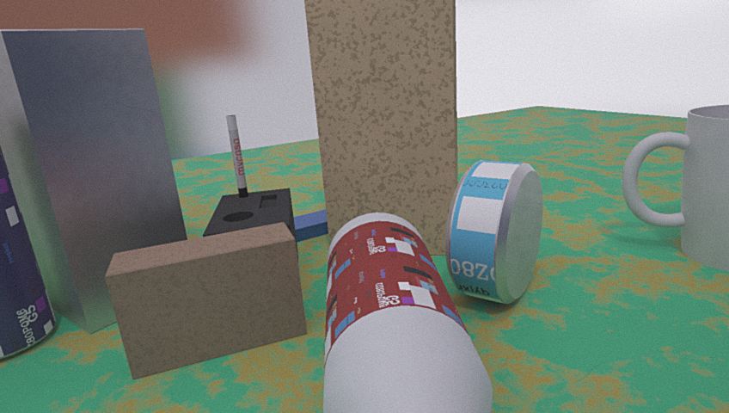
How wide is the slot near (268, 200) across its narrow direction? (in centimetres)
1.2 cm.
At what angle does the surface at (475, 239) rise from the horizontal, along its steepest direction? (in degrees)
75 degrees.
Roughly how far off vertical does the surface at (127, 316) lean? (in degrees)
0 degrees.
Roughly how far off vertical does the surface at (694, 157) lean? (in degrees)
3 degrees.
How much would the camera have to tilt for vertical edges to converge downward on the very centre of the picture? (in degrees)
72 degrees.
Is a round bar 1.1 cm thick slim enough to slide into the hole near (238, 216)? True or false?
True.
